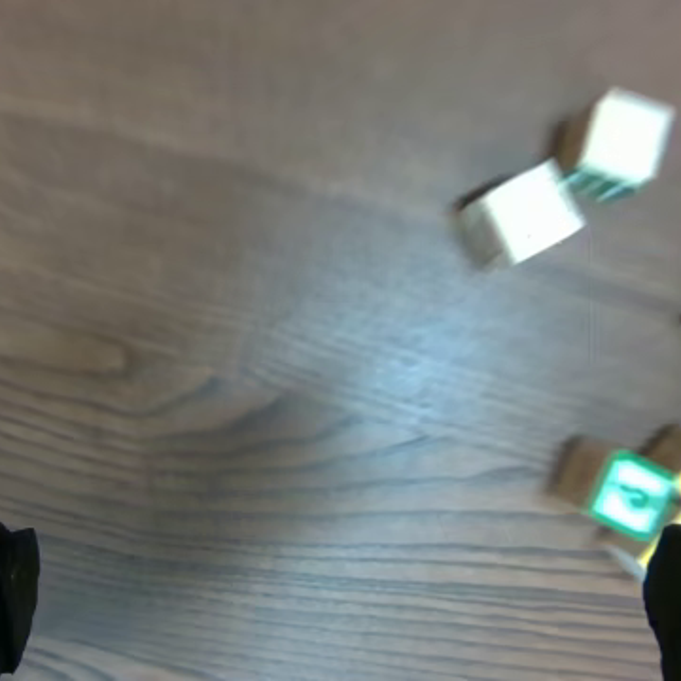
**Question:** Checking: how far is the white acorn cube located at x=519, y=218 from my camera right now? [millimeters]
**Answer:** I'd estimate 246mm.

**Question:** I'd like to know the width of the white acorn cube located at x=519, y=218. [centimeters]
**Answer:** 3.1cm wide.

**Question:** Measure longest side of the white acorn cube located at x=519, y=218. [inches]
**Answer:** Maybe 1.8in.

